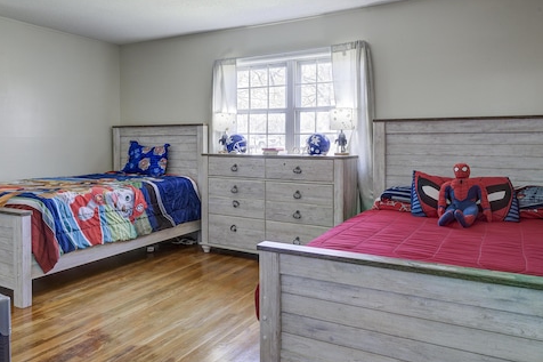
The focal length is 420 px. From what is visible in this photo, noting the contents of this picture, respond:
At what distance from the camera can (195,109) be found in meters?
4.71

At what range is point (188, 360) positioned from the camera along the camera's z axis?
213cm

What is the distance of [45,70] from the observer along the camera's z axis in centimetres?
435

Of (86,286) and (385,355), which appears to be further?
(86,286)

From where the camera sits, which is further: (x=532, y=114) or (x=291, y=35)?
(x=291, y=35)

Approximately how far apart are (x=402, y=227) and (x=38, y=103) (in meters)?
3.81

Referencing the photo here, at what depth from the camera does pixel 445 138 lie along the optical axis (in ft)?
11.1

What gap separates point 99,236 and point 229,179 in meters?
1.26

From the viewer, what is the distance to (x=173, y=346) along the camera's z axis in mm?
2272

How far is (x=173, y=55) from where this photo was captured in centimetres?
481

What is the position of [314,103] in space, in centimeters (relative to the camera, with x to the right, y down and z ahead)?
(42, -76, 412)

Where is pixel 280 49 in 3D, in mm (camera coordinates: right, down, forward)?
(84, -1313, 4167)

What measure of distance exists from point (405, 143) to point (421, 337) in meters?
2.21

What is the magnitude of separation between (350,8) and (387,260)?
2.83 meters

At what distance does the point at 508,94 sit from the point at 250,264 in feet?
8.24

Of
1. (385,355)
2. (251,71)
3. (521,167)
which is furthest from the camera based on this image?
(251,71)

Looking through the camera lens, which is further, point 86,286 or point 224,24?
point 224,24

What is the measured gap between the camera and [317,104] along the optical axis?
4106 mm

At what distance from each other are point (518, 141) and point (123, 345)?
117 inches

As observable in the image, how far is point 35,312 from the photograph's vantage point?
271cm

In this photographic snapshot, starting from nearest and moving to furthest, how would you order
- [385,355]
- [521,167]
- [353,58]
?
[385,355] → [521,167] → [353,58]

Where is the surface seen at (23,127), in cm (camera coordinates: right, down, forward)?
(-250, -54, 418)

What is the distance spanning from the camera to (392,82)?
12.0 feet
